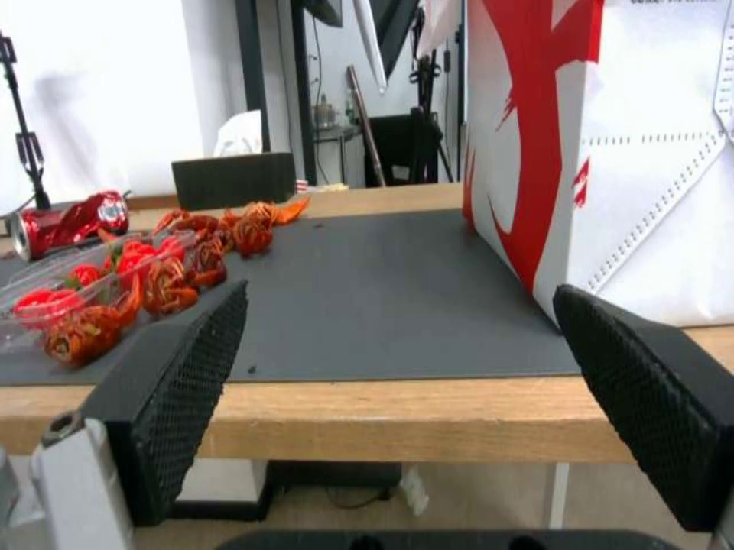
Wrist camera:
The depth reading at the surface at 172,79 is 31 inches.
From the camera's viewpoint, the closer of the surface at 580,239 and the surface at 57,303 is the surface at 580,239.
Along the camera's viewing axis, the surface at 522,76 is 11 inches out.
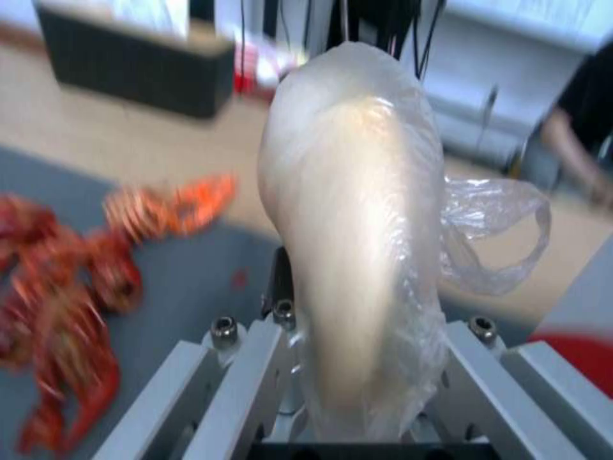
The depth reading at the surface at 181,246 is 7 inches.
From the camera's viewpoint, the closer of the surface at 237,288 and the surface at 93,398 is the surface at 93,398.
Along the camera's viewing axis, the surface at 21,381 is 5 inches out.
